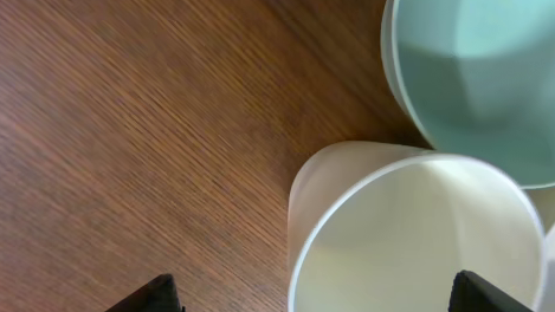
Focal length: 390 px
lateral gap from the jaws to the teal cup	Right: 104 millimeters.
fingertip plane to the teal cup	121 millimeters.
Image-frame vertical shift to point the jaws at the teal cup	Up.
